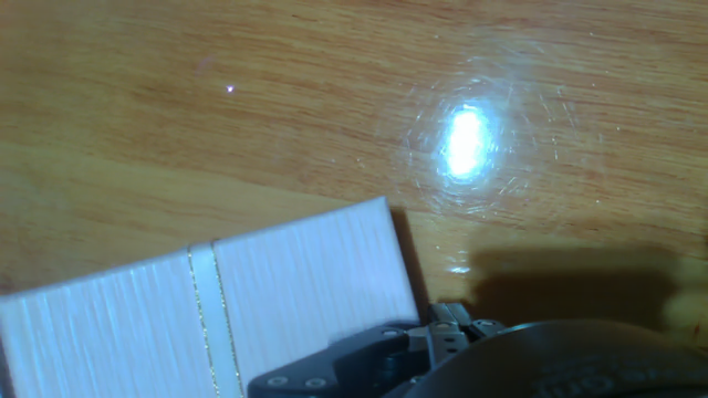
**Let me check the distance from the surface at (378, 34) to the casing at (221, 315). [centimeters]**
They're about 16.5 cm apart.

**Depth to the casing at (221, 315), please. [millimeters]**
173 mm or so.

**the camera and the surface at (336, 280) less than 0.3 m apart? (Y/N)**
Y.

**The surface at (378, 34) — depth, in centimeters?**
Roughly 26.2 cm from the viewpoint.

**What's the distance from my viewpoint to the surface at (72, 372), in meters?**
I'd say 0.167 m.

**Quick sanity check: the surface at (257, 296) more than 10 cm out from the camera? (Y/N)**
Y.

